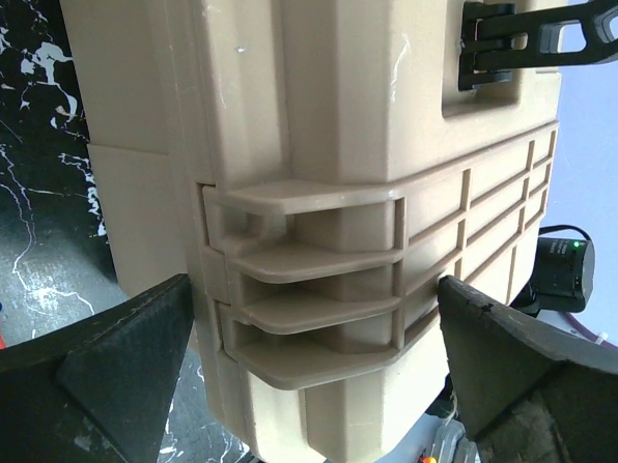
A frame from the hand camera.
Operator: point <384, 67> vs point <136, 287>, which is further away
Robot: When point <384, 67> and point <136, 287> are compared by camera distance, the farther is point <136, 287>.
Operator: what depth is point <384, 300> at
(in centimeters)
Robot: Point <384, 300> sits 12.6cm from the camera.
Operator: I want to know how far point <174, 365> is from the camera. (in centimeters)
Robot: Point <174, 365> appears at a camera distance of 12.6cm.
